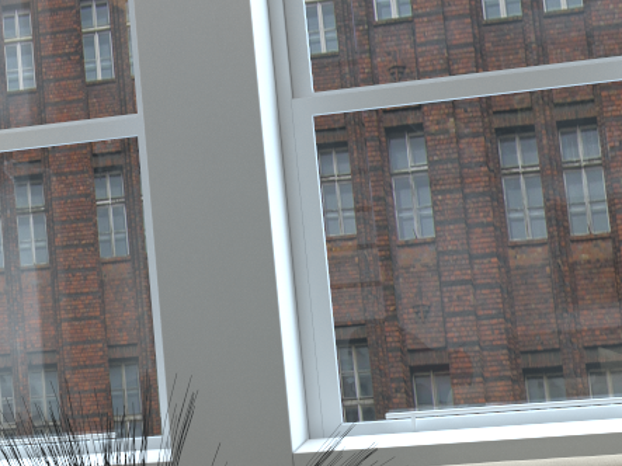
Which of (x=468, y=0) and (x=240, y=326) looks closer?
(x=240, y=326)

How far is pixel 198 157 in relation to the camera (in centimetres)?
407

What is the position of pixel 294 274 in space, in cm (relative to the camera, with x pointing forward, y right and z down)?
(435, -6, 14)

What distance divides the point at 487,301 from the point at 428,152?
54 centimetres

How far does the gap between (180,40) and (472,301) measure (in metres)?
1.32

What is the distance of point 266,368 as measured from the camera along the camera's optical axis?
4.03 meters

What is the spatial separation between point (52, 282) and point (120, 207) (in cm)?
37

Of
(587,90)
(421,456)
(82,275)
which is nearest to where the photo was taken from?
(421,456)

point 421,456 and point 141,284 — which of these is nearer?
point 421,456

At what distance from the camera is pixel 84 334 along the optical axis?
447cm

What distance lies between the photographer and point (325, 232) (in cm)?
434

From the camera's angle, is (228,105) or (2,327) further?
(2,327)

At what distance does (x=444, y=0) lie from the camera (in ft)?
14.2

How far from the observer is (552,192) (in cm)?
422

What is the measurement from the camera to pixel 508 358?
424 centimetres

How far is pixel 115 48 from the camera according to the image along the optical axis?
451 cm

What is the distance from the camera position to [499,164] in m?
4.25

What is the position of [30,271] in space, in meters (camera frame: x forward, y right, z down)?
(4.51, -1.02, 0.14)

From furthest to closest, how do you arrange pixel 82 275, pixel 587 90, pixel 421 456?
pixel 82 275 > pixel 587 90 > pixel 421 456

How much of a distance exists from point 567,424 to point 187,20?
1805mm

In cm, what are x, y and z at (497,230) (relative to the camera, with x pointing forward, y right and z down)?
(425, 63, -1)

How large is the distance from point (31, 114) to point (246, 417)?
4.64 ft

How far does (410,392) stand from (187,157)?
1.10 m
